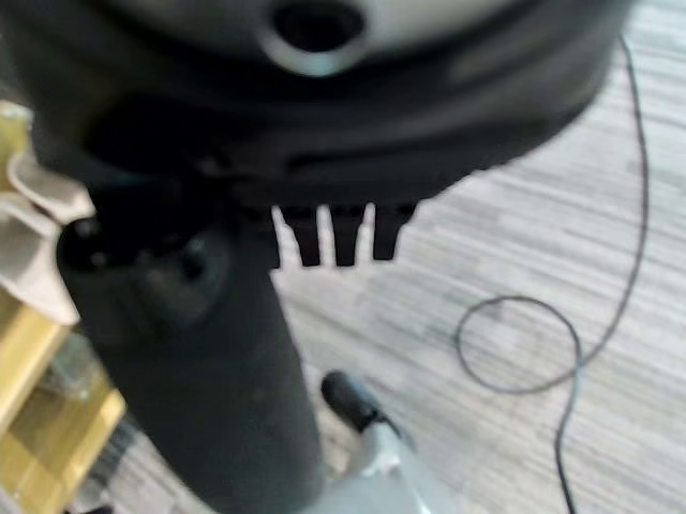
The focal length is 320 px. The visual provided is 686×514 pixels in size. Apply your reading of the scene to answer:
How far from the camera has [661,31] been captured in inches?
23.50

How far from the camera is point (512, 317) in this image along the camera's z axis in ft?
1.71

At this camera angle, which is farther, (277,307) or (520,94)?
(277,307)

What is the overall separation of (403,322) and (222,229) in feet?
1.72

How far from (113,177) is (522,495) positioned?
23.65 inches

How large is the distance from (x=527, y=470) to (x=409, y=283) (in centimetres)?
32.4

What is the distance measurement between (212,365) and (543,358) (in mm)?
561

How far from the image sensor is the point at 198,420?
0.07 m

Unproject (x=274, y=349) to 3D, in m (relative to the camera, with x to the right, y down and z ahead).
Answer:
(-0.016, 0.020, 0.076)

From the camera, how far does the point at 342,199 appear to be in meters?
0.07

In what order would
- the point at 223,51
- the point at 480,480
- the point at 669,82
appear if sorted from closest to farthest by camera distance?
the point at 223,51
the point at 480,480
the point at 669,82

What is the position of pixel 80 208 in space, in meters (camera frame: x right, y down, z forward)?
(-0.314, -0.070, 0.389)

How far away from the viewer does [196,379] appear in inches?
2.61

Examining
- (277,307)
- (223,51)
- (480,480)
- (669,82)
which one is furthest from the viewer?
(669,82)

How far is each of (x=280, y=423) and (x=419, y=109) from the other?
75 mm

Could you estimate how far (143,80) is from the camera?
4.4 centimetres

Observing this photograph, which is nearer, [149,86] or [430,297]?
[149,86]

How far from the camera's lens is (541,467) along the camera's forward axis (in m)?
0.46

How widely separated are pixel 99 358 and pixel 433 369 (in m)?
0.52

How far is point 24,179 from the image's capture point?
0.39m

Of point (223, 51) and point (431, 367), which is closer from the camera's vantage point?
point (223, 51)

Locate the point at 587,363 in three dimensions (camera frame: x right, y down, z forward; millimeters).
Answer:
(372, 147, 480)

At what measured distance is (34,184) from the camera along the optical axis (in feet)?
1.28
